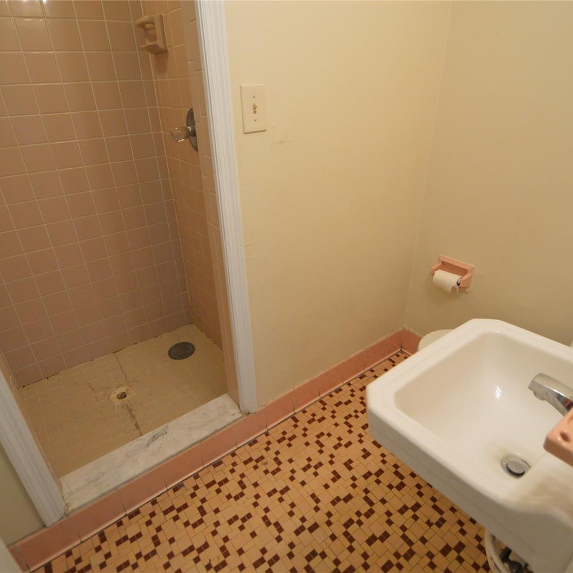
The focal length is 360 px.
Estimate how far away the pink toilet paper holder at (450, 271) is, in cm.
159.8
